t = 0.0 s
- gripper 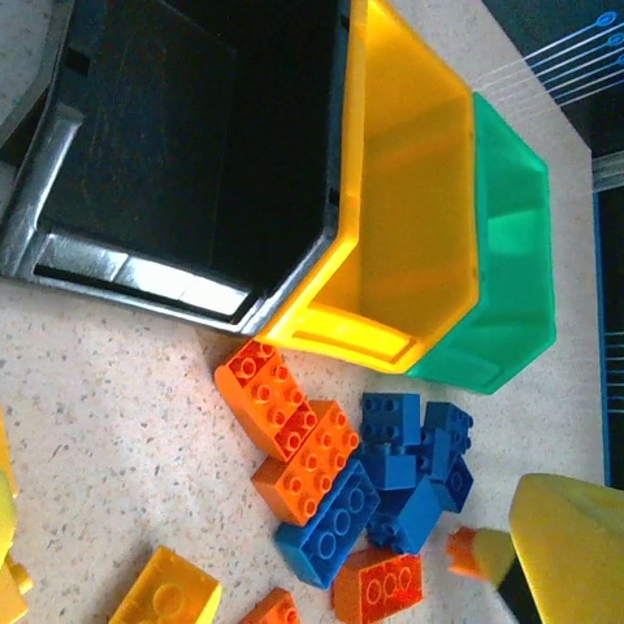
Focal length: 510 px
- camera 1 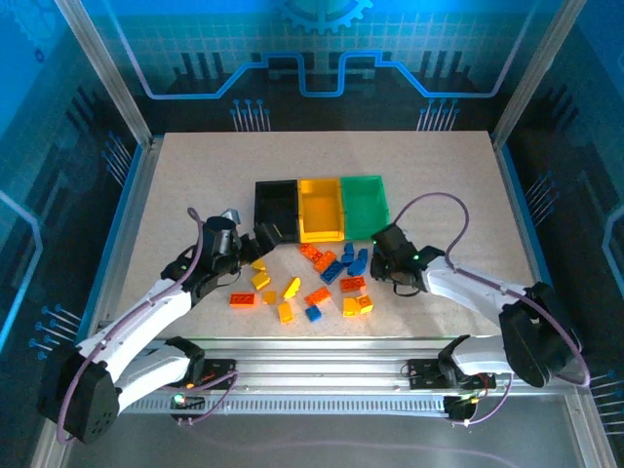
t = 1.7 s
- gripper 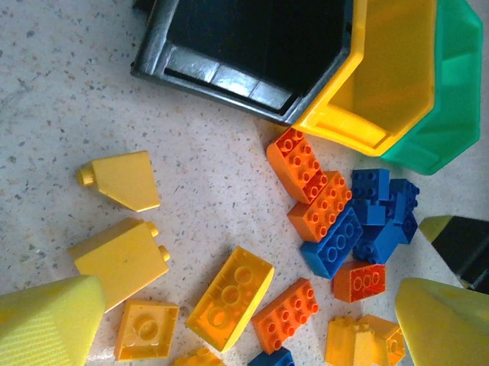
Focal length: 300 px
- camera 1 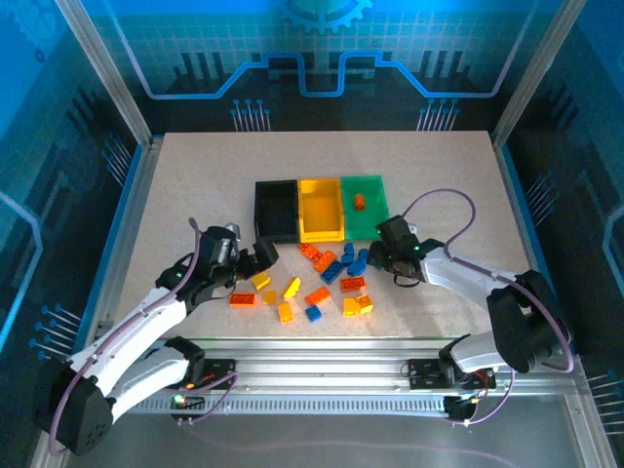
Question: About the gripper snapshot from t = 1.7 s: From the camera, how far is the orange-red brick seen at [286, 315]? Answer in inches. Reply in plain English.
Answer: The z-distance from the camera to the orange-red brick seen at [286, 315] is 9.7 inches.

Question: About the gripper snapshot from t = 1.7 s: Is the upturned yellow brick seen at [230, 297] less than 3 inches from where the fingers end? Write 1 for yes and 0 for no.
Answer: 0

